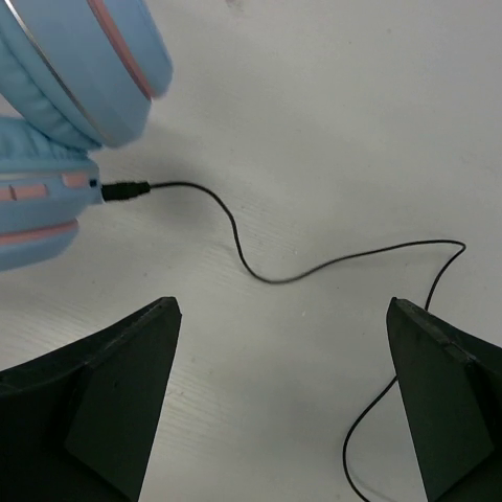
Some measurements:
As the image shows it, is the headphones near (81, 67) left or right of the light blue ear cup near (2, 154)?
right

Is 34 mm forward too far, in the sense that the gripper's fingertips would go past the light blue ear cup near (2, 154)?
No.

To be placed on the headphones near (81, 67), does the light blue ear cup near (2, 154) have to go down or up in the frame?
up

